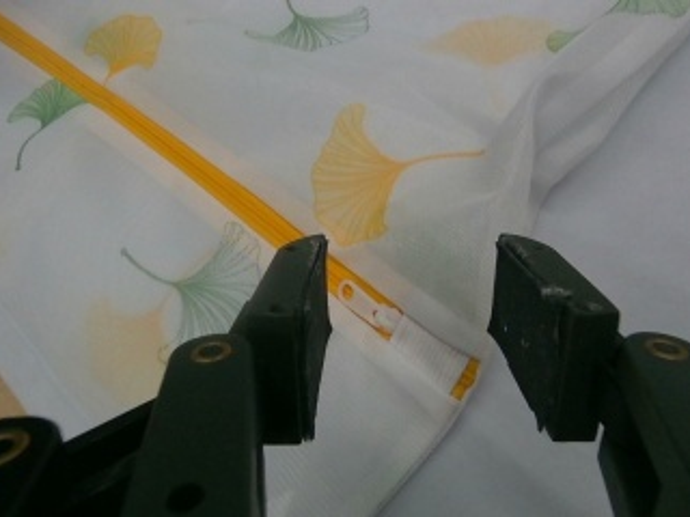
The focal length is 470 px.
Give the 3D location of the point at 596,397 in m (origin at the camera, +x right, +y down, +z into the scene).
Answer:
(0.041, 0.023, 0.073)

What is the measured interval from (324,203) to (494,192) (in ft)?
0.204

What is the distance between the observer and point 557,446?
0.127 meters

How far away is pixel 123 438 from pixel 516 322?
70 millimetres

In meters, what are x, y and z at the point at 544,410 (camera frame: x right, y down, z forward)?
(0.035, 0.027, 0.079)

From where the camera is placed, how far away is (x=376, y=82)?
0.629 ft

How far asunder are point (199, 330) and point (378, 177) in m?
0.086

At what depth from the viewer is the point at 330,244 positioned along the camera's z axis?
16.7 centimetres

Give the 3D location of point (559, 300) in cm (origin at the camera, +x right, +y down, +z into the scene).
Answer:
(3.6, 0.7, 7.5)

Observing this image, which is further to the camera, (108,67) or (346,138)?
(108,67)

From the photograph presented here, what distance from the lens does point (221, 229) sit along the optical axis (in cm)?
18.7

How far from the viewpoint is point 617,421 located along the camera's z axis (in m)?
0.067

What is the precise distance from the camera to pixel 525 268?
8.7 cm

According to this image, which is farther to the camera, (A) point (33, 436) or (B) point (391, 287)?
(B) point (391, 287)

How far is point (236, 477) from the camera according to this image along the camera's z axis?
50 millimetres

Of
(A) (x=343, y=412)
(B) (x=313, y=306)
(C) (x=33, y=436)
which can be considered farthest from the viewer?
(A) (x=343, y=412)

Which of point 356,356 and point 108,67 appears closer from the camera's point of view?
point 356,356

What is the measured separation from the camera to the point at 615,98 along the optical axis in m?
0.159

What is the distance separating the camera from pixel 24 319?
20.0cm

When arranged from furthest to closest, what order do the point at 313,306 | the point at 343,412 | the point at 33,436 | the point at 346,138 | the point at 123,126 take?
the point at 123,126
the point at 346,138
the point at 343,412
the point at 313,306
the point at 33,436

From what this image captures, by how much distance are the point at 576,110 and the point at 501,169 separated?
0.037 m

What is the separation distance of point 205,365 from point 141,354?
124mm
